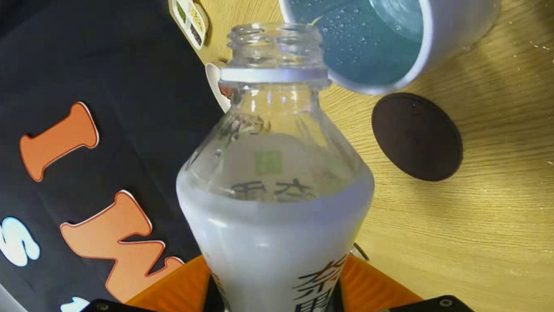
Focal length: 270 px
The actual distance between the spot at (138,96) and the spot at (94,207) is close to 38.3 centimetres.
distance from the spot at (194,193) to the spot at (471,241) is roughly 37.2 centimetres
In this image, the depth of the spot at (94,207) is roughly 61.7 centimetres.
Relative to the spot at (194,193), the spot at (471,241) is further back by 20.0 centimetres.
The spot at (271,228) lies at a distance from the spot at (298,259) of about 1.8 centimetres.
Given the spot at (271,228) and the spot at (138,96), the farther one from the lens is the spot at (138,96).
The spot at (298,259) appears at a camera distance of 7.9 centimetres.
